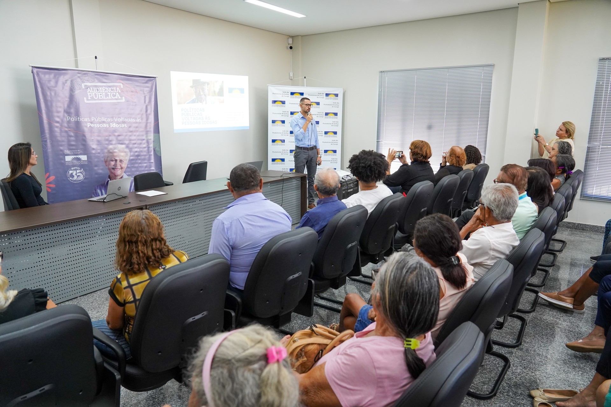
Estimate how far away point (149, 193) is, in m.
3.79
